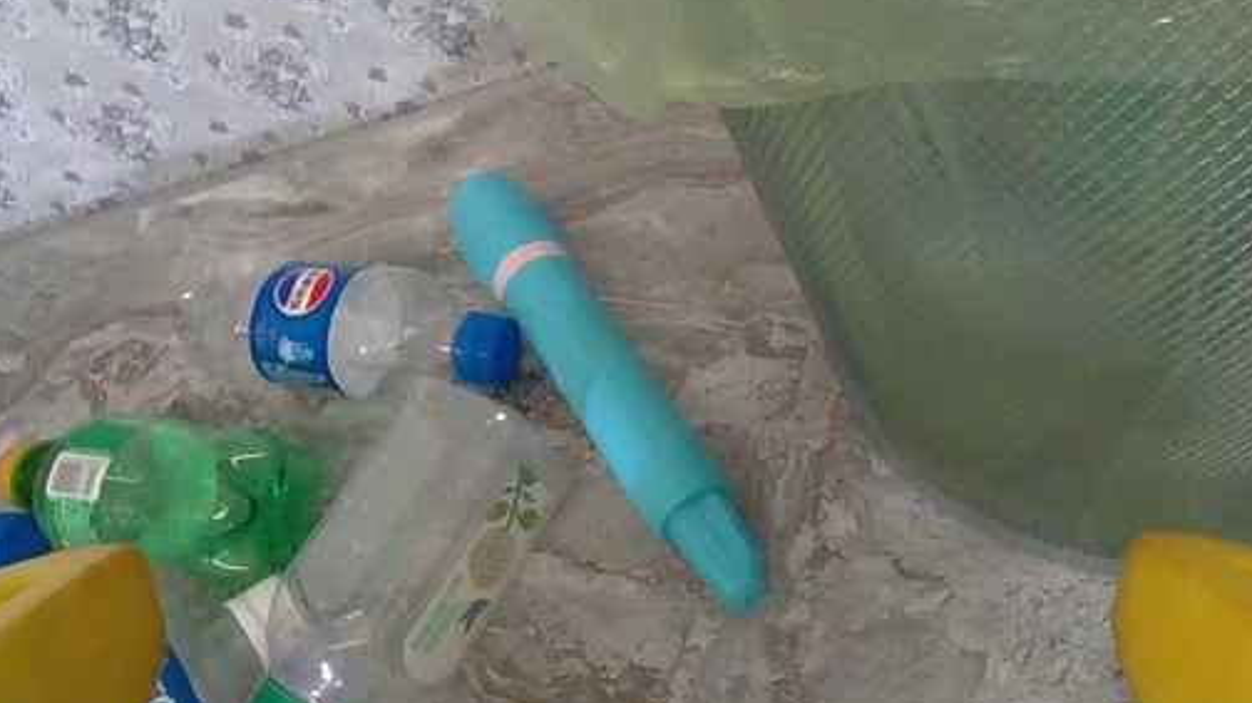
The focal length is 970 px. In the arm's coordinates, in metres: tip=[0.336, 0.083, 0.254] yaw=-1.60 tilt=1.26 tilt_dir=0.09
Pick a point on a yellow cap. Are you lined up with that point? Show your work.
Yellow cap: pixel (21, 450)
Where the gripper would land, going straight down: below the picture
Error right in the picture ≈ -0.356 m
Error up in the picture ≈ 0.199 m
Picture right, in the arm's axes = (cos(yaw), sin(yaw)) = (cos(-1.60), sin(-1.60)) = (-0.029, -1.000)
Picture up, in the arm's axes = (-sin(yaw), cos(yaw)) = (1.000, -0.029)
Move = error right × picture right + error up × picture up = -0.356 × (-0.029, -1.000) + 0.199 × (1.000, -0.029) = (0.209, 0.350) m
Goal = tip + move = (0.336, 0.083) + (0.209, 0.350) = (0.545, 0.433) m
Length of the move = √(0.209² + 0.350²) = 0.408 m
Lined up (within 0.02 m)? 0.408 ≥ 0.02, so no
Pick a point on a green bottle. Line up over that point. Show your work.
Green bottle: pixel (219, 505)
Where the gripper would land, going straight down: below the picture
Error right in the picture ≈ -0.229 m
Error up in the picture ≈ 0.145 m
Picture right, in the arm's axes = (cos(yaw), sin(yaw)) = (cos(-1.60), sin(-1.60)) = (-0.029, -1.000)
Picture up, in the arm's axes = (-sin(yaw), cos(yaw)) = (1.000, -0.029)
Move = error right × picture right + error up × picture up = -0.229 × (-0.029, -1.000) + 0.145 × (1.000, -0.029) = (0.152, 0.225) m
Goal = tip + move = (0.336, 0.083) + (0.152, 0.225) = (0.488, 0.308) m
Length of the move = √(0.152² + 0.225²) = 0.272 m
Lined up to begin with (within 0.02 m)? 0.272 ≥ 0.02, so no
